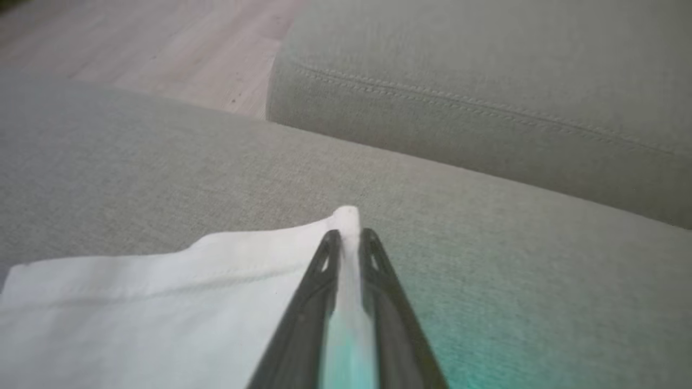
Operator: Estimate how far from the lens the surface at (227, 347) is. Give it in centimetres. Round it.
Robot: 9
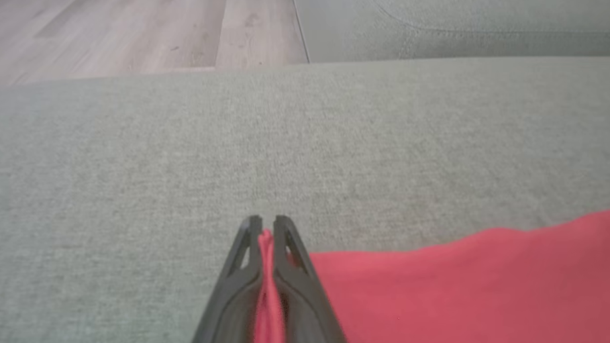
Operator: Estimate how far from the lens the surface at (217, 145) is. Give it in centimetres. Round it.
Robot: 16
